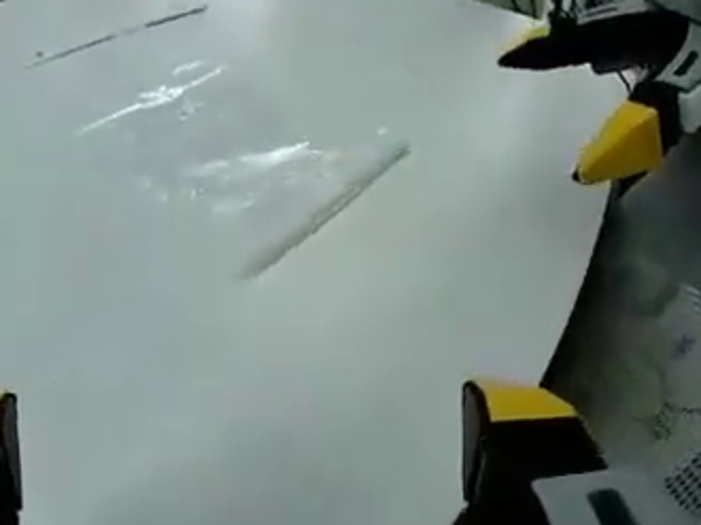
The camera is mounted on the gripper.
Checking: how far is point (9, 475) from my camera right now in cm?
6.4 centimeters
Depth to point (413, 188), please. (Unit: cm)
30.0 centimeters
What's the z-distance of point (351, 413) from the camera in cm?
18.6 centimeters
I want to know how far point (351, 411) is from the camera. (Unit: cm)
18.7 centimeters
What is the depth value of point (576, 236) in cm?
28.6 centimeters
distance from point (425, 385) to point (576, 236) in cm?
16.5 centimeters
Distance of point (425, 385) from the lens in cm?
20.0 centimeters
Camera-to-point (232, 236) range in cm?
24.8 centimeters
